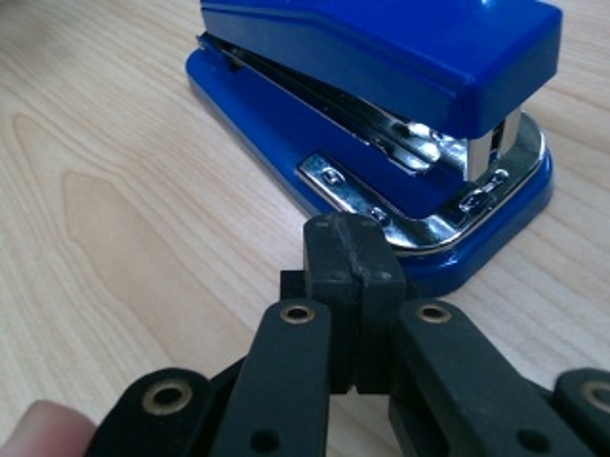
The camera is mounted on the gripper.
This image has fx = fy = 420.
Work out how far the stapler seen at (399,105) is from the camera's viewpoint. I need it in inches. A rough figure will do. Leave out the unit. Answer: 3
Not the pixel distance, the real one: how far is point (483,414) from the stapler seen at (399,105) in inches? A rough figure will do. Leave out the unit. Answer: 2
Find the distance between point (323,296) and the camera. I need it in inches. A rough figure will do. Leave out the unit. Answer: 3
